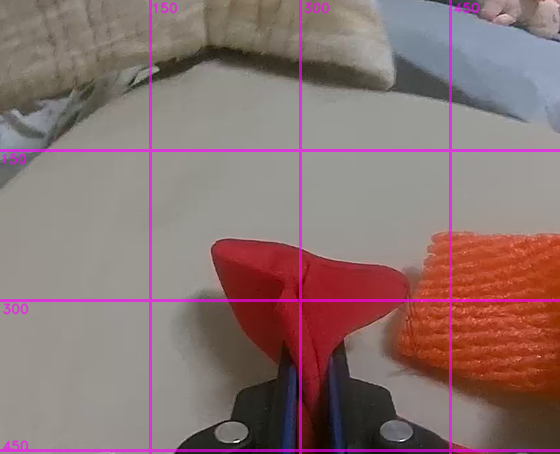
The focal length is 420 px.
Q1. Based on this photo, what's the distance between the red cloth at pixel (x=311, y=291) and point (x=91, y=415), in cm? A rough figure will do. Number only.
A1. 11

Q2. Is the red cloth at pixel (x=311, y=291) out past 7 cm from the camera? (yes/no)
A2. Yes.

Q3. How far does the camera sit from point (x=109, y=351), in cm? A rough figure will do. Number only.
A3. 17

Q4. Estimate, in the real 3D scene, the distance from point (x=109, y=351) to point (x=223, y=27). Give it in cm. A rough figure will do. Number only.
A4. 32

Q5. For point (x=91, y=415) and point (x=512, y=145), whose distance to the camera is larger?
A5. point (x=512, y=145)

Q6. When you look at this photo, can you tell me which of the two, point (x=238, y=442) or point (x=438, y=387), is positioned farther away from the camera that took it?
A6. point (x=438, y=387)

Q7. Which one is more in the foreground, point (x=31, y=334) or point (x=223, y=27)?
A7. point (x=31, y=334)

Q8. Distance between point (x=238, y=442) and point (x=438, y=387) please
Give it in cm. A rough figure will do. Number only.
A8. 12

